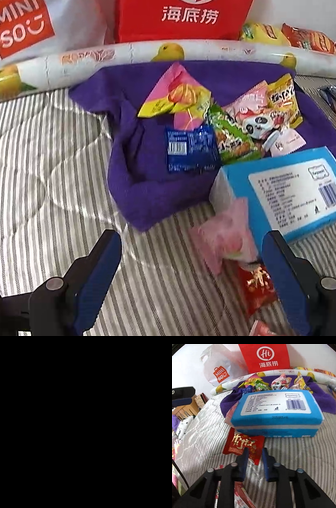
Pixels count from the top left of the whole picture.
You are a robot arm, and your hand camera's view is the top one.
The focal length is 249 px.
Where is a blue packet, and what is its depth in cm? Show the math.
Pixel: (190, 148)
Edges: (166, 152), (217, 147)
Size in pixels = sqrt((217 - 166)**2 + (152 - 147)**2) = 51 px
Actual size ~ 5.5 cm
Depth = focal length * actual size / size in pixels = 249 * 5.5 / 51 = 26.9 cm
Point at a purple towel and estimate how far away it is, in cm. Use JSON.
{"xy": [152, 172], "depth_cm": 27.1}
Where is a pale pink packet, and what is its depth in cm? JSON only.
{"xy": [225, 237], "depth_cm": 19.9}
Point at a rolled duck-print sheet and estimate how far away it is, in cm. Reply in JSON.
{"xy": [115, 63], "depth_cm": 31.7}
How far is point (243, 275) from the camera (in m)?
0.223
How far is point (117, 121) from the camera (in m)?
0.284
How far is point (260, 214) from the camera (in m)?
0.207
